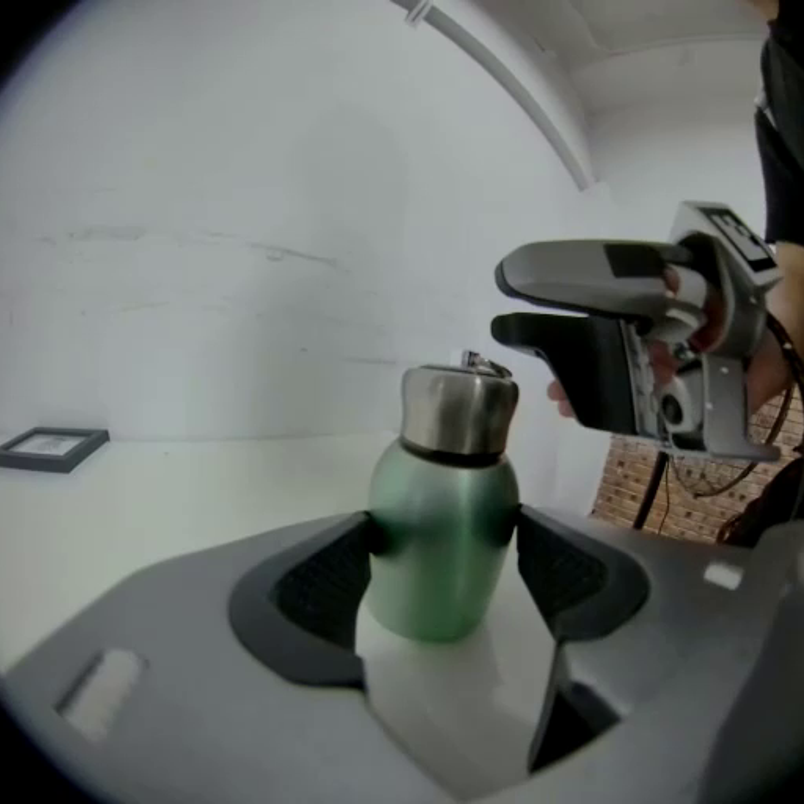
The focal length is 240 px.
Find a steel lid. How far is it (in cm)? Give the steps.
Location: (457, 410)
Edge pixels: (457, 456), (461, 366)
Apparent size = √((461 - 457)² + (456 - 366)²) = 90 px
Physical size ≈ 3.7 cm
Depth = focal length · physical size / apparent size = 240 · 3.7 / 90 = 9.9 cm
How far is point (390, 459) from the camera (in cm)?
10.5
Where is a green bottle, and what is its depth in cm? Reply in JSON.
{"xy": [438, 558], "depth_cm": 9.7}
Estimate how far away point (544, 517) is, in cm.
9.7
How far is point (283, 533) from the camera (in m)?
0.078
